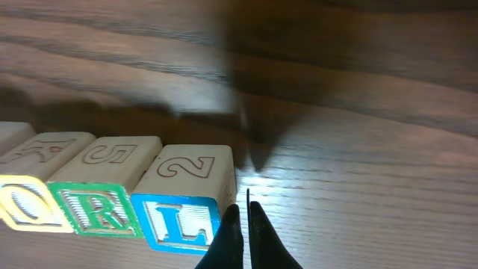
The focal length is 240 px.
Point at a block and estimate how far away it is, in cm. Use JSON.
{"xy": [183, 196], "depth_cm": 8.0}
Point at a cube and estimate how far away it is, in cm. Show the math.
Position in the image: (30, 211)
Edges: (47, 133), (47, 231)
Size in pixels = 231 - 133 = 98 px
Real size ~ 4.1 cm
Depth = focal length * real size / size in pixels = 240 * 4.1 / 98 = 10.0 cm
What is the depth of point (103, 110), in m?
0.101
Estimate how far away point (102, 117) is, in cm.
10.3
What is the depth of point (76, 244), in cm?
15.6
